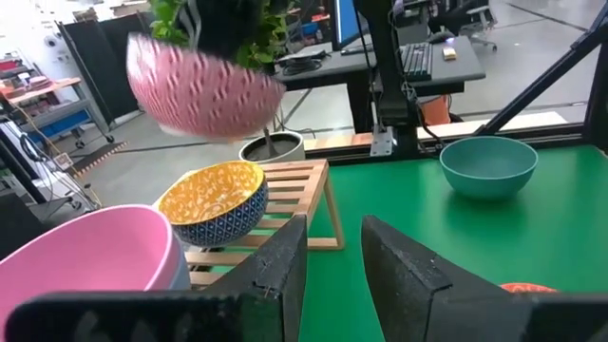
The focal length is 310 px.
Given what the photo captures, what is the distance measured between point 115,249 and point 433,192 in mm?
535

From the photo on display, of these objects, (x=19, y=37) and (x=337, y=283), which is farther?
(x=19, y=37)

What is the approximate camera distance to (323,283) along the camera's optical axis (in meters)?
0.47

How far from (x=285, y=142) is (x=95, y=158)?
4.27 metres

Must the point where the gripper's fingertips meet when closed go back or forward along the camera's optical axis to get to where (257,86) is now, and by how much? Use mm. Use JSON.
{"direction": "forward", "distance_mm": 93}

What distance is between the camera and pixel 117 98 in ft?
15.85

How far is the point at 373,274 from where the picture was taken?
0.298 feet

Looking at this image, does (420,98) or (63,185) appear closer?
(420,98)

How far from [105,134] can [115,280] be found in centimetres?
517.3

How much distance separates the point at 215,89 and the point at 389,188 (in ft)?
1.70

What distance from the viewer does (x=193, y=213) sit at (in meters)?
0.37

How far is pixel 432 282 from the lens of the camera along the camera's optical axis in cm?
6.1

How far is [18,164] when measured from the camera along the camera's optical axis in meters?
2.67

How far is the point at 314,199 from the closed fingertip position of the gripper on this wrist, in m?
0.28

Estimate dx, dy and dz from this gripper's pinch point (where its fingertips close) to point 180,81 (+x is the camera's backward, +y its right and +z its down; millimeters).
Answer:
(-76, -87, -75)

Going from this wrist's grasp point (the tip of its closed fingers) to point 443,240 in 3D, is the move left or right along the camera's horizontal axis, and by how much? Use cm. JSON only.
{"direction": "right", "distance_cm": 21.0}

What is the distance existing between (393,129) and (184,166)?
286.1 cm

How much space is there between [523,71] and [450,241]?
3.42 meters

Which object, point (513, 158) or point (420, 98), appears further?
point (420, 98)

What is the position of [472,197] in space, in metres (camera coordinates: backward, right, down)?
(-0.529, 0.287, 0.040)

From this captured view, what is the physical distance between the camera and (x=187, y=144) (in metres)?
3.73

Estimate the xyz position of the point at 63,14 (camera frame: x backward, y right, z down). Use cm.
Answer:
(-417.7, -333.8, -218.7)

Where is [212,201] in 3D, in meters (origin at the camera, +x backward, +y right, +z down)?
(-0.390, -0.120, 0.035)

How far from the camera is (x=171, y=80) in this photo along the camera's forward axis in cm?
18.6

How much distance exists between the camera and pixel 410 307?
67mm

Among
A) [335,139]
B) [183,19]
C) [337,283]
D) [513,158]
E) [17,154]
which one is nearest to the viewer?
[183,19]

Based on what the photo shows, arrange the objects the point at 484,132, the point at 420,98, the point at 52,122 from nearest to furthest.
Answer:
the point at 484,132 < the point at 420,98 < the point at 52,122
